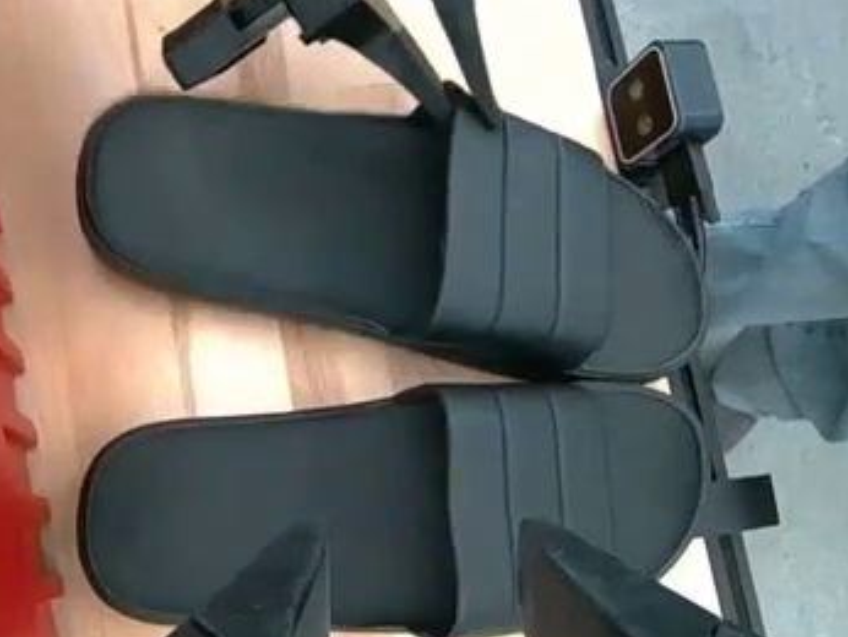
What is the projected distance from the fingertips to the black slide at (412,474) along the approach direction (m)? 0.201
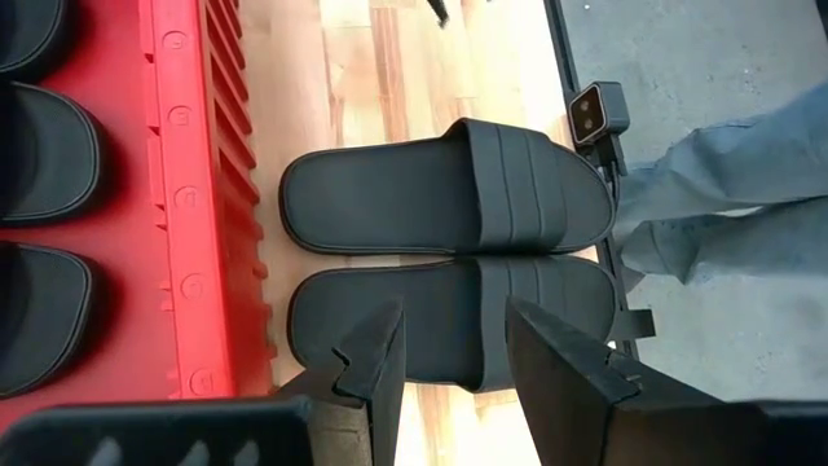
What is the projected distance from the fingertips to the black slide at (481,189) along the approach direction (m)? 0.209
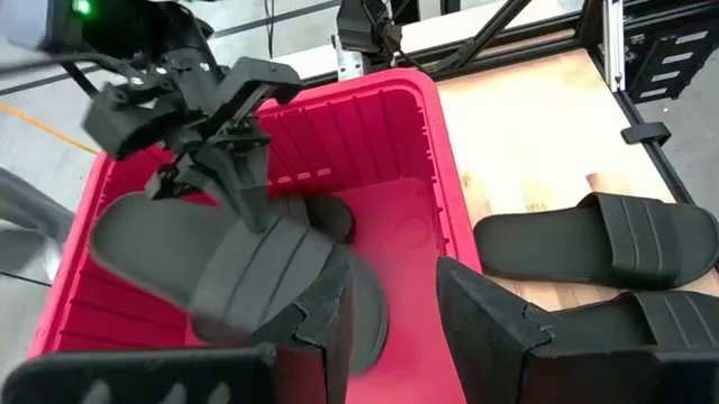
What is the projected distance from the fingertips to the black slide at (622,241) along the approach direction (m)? 0.280
